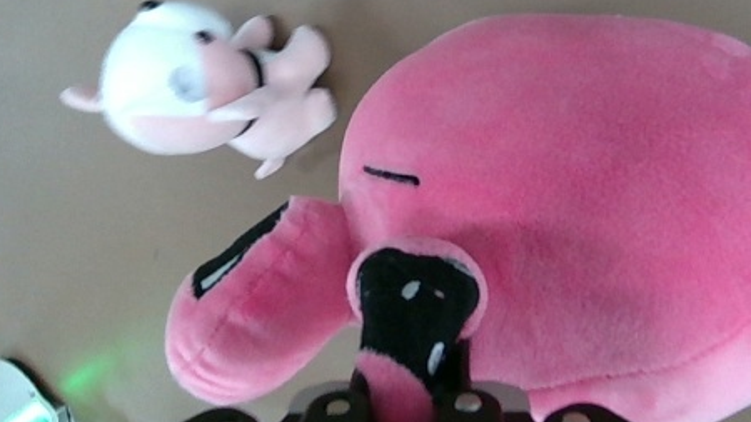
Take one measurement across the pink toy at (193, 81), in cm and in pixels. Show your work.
Physical size ≈ 18.7 cm
Endpoints: (104, 60), (333, 114)
Size in pixels = √((333 - 104)² + (114 - 60)²) = 235 px
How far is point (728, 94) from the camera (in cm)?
17.8
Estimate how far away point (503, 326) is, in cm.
15.7
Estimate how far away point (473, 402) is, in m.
0.12
